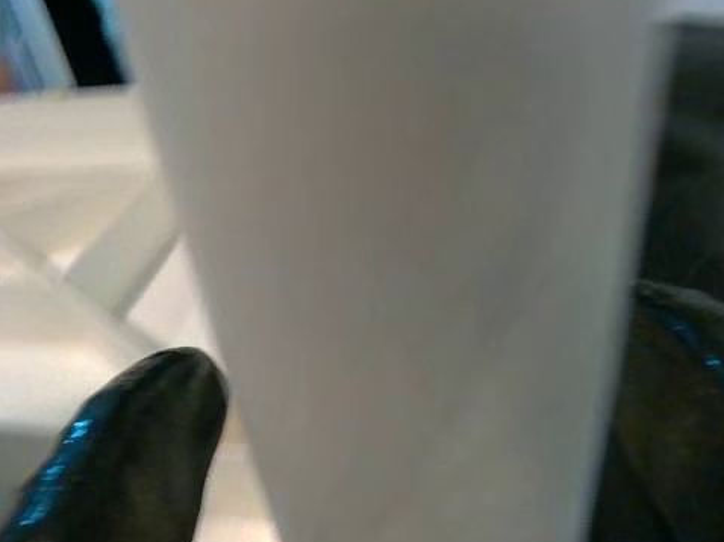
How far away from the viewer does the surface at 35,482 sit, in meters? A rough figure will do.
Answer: It's roughly 0.06 m from the lens.
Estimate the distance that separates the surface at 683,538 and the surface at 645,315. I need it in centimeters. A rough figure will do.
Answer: That's roughly 3 cm.
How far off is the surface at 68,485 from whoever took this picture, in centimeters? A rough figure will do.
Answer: 6 cm from the camera.
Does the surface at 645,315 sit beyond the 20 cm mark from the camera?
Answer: No
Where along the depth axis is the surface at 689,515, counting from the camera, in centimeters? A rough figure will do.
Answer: Somewhere near 7 cm.
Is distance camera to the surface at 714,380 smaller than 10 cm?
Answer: Yes
